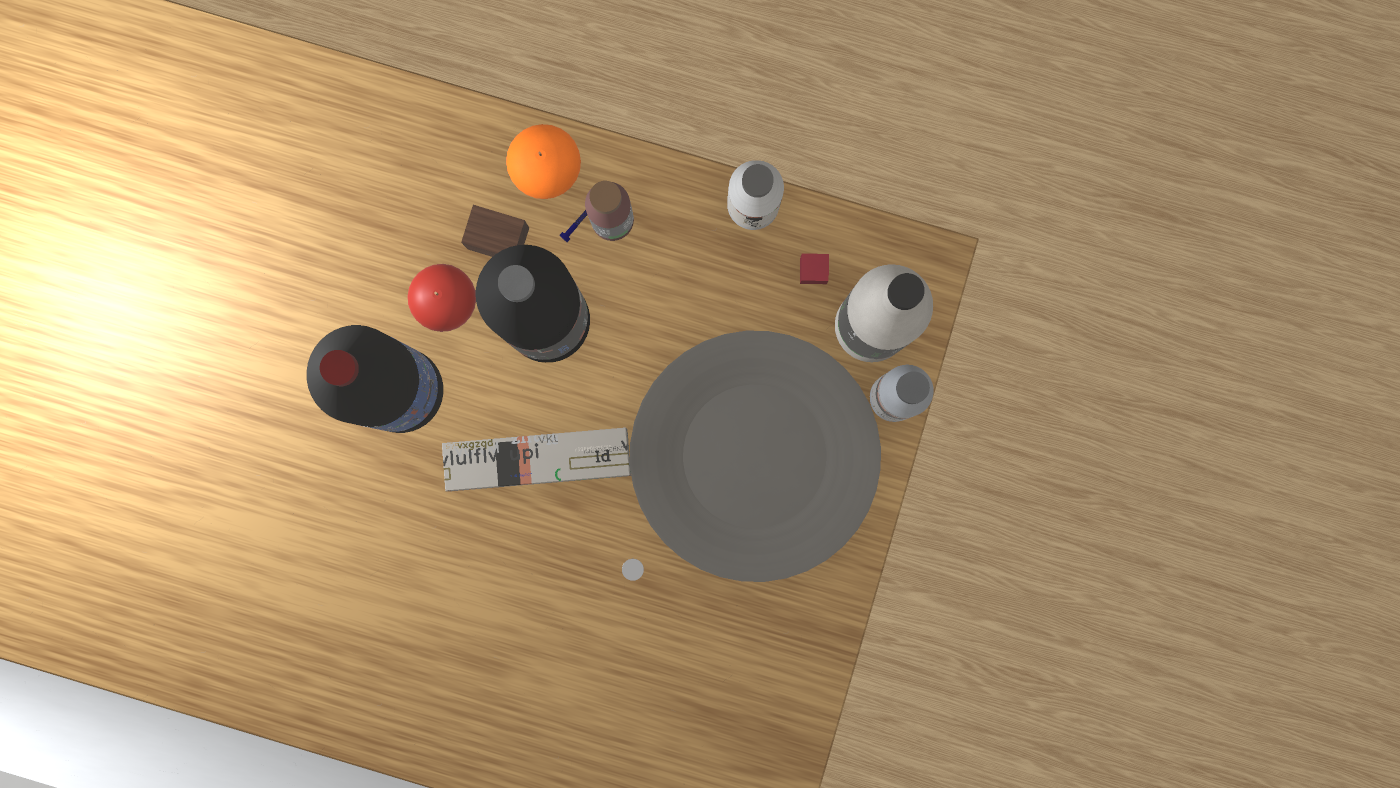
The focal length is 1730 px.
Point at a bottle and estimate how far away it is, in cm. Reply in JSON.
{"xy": [883, 313], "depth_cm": 154.1}
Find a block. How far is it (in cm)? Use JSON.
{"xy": [493, 231], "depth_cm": 172.9}
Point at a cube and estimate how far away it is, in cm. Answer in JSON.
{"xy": [814, 268], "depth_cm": 174.9}
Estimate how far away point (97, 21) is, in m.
1.792
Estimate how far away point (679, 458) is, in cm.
176.0
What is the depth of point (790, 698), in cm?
175.1
